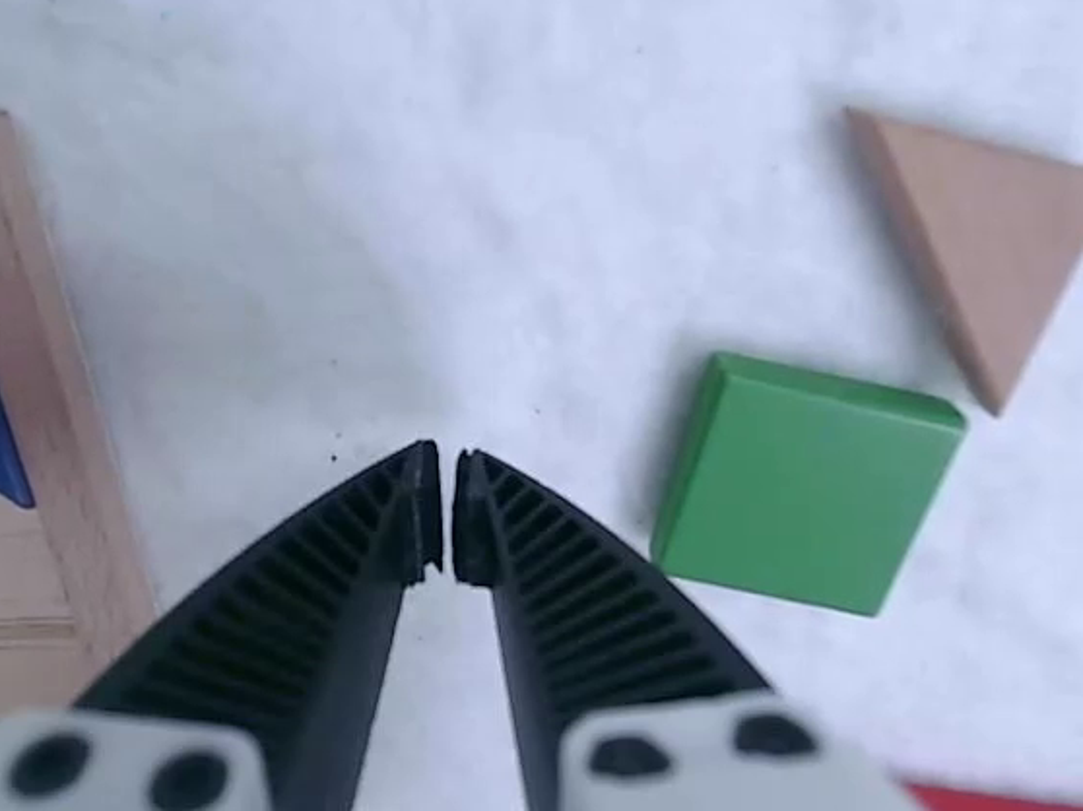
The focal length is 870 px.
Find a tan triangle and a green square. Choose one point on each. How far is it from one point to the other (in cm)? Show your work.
Tan triangle: at (986, 239), depth ≈ 11.5 cm
Green square: at (808, 484), depth ≈ 12.7 cm
Gap across the image ≈ 3.9 cm
Depth gap = 12.7 − 11.5 = 1.2 cm
Distance = √(gap across the image² + depth gap²) = √(3.9² + 1.2²) = 4.1 cm
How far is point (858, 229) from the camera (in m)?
0.121
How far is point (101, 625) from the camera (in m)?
0.150
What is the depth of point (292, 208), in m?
0.123
